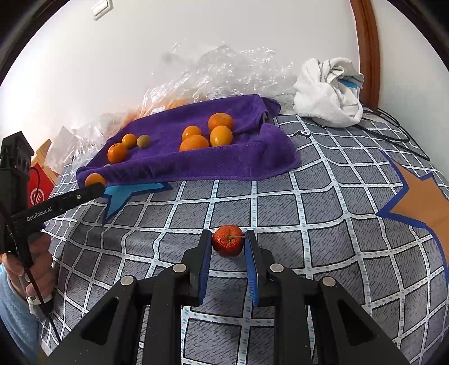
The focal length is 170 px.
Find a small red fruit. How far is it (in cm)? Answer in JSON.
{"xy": [228, 238], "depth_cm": 11.0}
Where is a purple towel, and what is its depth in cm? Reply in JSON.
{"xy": [261, 152], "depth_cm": 17.3}
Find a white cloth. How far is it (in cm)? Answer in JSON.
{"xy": [322, 98], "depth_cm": 21.2}
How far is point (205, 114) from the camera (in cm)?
33.6
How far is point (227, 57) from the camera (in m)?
0.359
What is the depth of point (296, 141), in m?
0.223
